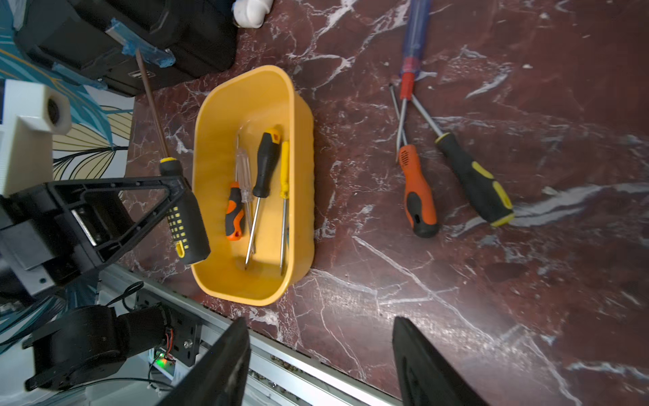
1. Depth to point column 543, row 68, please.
about 19.0 cm
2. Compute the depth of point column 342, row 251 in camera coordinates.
about 26.4 cm
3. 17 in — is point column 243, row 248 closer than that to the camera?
yes
